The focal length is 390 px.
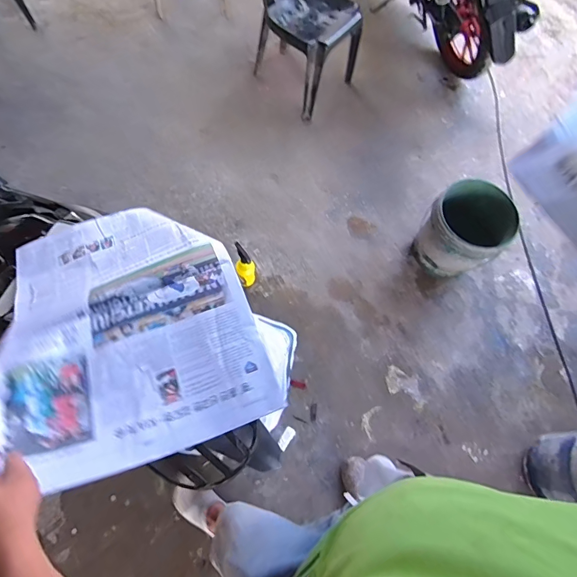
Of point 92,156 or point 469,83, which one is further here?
point 469,83

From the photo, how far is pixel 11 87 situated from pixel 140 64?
0.67 meters

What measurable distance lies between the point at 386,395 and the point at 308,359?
32.7cm

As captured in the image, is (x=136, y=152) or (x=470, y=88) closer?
(x=136, y=152)

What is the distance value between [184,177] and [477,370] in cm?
156.4

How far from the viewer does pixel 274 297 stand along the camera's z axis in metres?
1.63

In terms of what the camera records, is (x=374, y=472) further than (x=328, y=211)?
No

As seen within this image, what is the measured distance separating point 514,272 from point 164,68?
2.07 m

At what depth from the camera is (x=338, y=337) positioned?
1.58 m

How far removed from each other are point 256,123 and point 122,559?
6.389 ft

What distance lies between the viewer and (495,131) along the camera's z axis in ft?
7.29

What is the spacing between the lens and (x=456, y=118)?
2.19 m

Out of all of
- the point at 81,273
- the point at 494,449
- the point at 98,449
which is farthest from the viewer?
the point at 494,449

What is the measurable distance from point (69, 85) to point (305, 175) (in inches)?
54.45

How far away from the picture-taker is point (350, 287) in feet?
5.48

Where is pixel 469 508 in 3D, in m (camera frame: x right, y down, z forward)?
(0.161, 0.195, 0.350)

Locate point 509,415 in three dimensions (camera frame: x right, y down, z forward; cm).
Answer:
(88.1, 50.4, 156.8)

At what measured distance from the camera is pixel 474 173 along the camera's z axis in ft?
6.68

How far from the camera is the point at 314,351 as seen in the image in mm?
1555

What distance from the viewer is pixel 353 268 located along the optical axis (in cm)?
171.0

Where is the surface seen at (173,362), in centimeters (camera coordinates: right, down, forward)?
(-17.8, 11.4, 59.6)

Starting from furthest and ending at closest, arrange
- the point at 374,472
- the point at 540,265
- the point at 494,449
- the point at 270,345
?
the point at 540,265 → the point at 494,449 → the point at 270,345 → the point at 374,472

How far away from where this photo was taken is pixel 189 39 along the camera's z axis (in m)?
2.12
